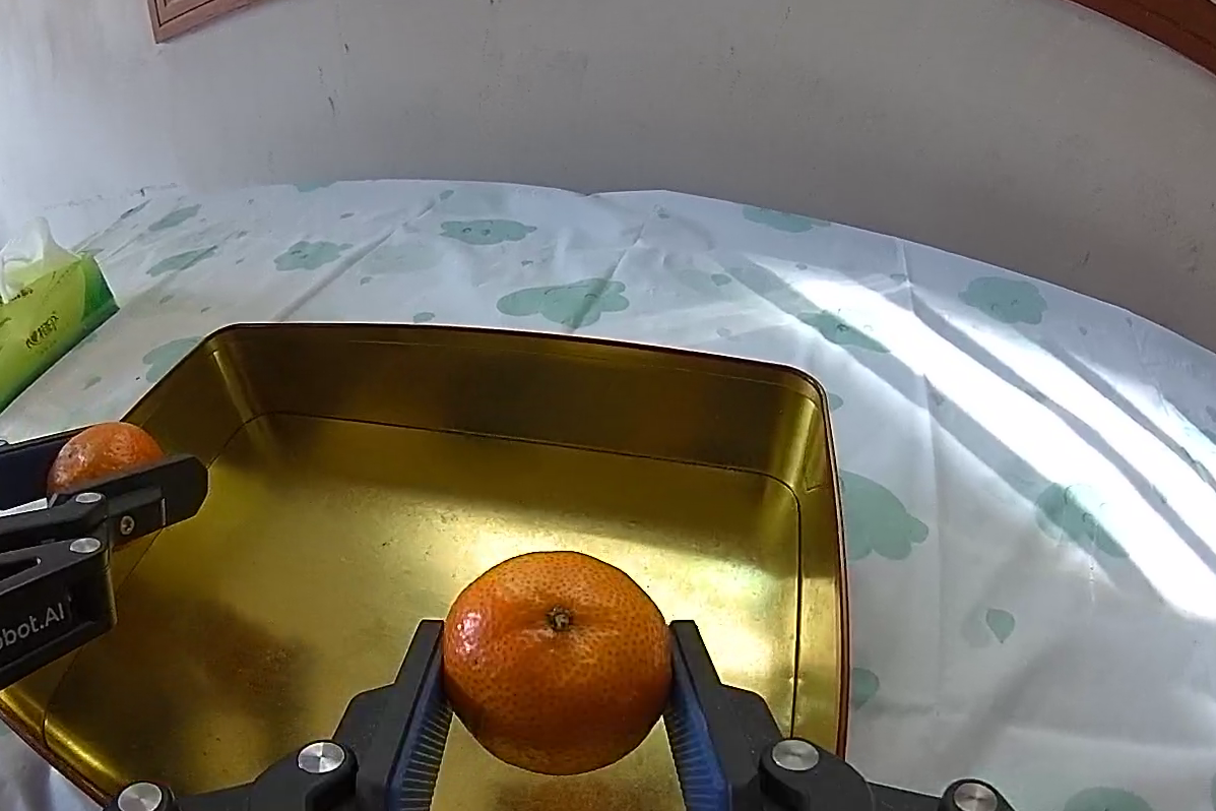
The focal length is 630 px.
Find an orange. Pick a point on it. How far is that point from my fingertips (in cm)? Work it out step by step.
Where the fingertips would meet: pixel (562, 652), depth ≈ 12.9 cm
Orange: pixel (558, 675), depth ≈ 9.5 cm
Ahead = object depth − fingertip depth = 9.5 − 12.9 = -3.4 cm
Right of the fingertips ≈ -0.1 cm
Down from the fingertips ≈ -0.6 cm
Straight-line distance = √(ahead² + right² + down²) = √((-3.4)² + (-0.1)² + (-0.6)²) = 3.5 cm
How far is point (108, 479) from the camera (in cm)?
13.2
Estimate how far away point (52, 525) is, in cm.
10.2
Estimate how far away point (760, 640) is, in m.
0.172
